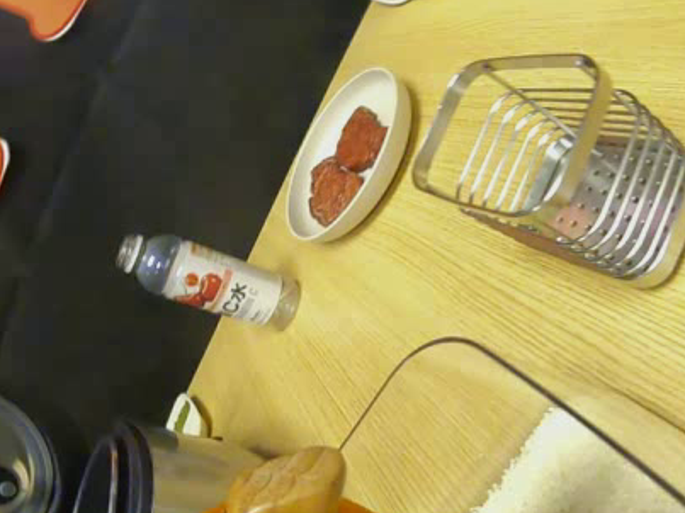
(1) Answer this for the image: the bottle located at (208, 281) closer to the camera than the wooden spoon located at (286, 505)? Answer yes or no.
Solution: no
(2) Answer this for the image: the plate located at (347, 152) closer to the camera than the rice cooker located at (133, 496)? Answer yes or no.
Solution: no
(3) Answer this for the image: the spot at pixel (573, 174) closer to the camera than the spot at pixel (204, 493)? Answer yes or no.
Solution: yes
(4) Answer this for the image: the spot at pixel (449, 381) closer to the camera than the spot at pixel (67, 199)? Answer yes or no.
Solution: yes
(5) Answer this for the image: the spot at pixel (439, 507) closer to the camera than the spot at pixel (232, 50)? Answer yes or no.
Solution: yes
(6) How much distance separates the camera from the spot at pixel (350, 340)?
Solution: 0.457m
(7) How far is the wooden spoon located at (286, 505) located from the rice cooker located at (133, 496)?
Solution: 0.215m
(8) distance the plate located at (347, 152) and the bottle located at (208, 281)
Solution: 0.210m
